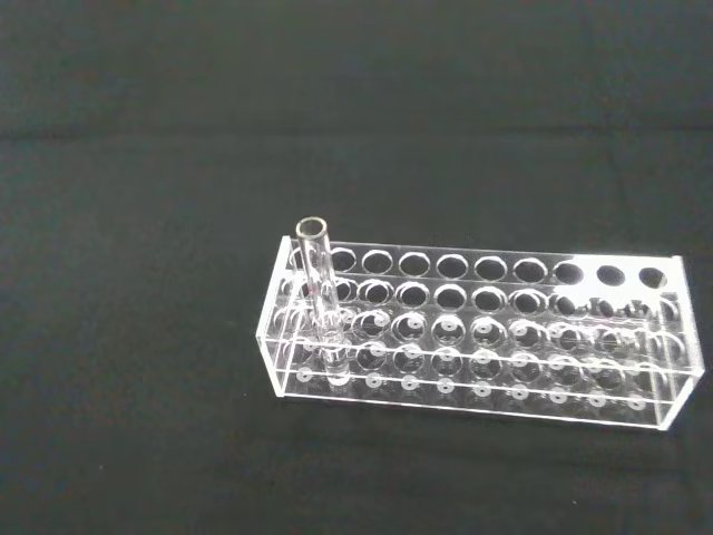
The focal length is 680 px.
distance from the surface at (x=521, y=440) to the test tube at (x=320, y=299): 15.8 centimetres
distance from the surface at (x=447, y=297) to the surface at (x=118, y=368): 23.6 centimetres
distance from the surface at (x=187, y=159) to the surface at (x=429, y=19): 30.6 centimetres
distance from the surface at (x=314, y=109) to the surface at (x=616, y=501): 42.5 centimetres
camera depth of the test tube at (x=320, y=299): 39.0 centimetres
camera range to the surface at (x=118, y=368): 48.2 centimetres
